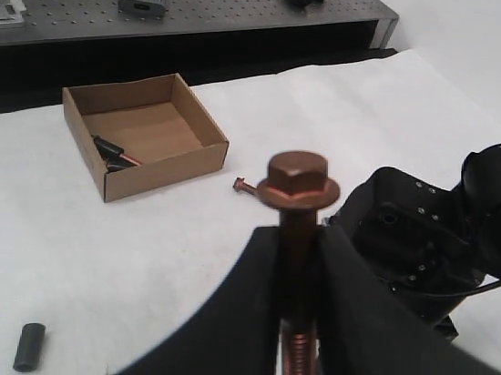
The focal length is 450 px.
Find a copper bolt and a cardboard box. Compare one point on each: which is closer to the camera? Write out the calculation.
Copper bolt: at (298, 187), depth ≈ 10.0 cm
Cardboard box: at (152, 117), depth ≈ 62.0 cm
Compare the depths: 10.0 < 62.0
Closer: copper bolt
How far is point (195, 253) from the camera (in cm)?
48.6
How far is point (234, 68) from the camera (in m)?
0.79
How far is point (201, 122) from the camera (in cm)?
59.7
